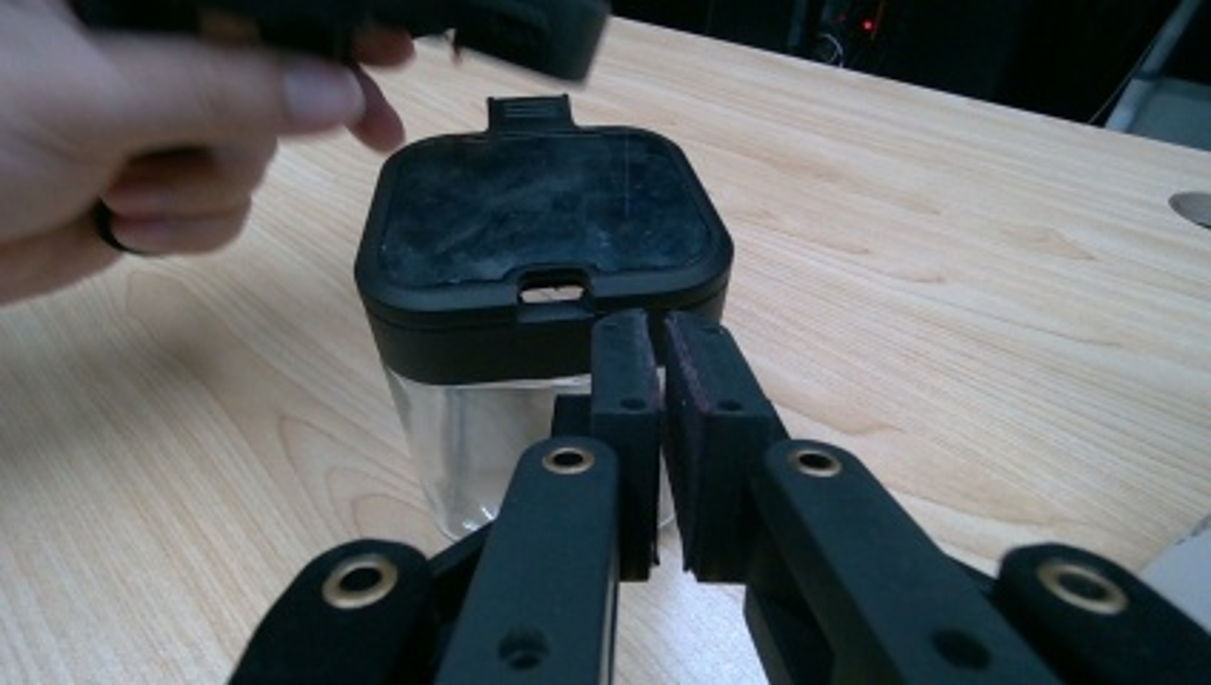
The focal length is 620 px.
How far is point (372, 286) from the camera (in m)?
0.12
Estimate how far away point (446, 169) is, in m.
0.14
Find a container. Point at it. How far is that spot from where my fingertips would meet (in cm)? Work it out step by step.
Where the fingertips would meet: pixel (653, 378), depth ≈ 11.2 cm
Container: pixel (544, 226), depth ≈ 12.8 cm
Forward = object depth − fingertip depth = 12.8 − 11.2 = 1.6 cm
Right of the fingertips ≈ -2.1 cm
Down from the fingertips ≈ -3.0 cm
Total distance = √(forward² + right² + down²) = √(1.6² + (-2.1)² + (-3.0)²) = 4.0 cm
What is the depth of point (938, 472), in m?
0.19
